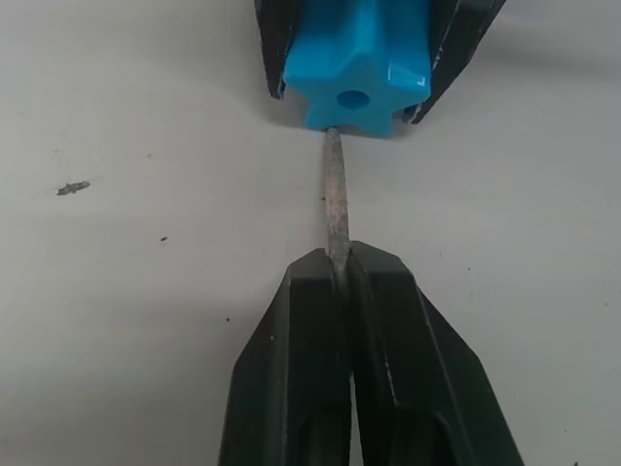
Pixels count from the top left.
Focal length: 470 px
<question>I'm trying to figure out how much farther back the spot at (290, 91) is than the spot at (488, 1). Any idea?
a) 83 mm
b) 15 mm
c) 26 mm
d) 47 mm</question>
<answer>c</answer>
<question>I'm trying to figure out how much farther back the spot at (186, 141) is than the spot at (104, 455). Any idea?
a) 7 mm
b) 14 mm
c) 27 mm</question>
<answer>c</answer>
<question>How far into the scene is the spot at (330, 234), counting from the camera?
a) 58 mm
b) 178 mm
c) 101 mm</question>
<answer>c</answer>
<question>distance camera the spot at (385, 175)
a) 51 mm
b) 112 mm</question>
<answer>b</answer>
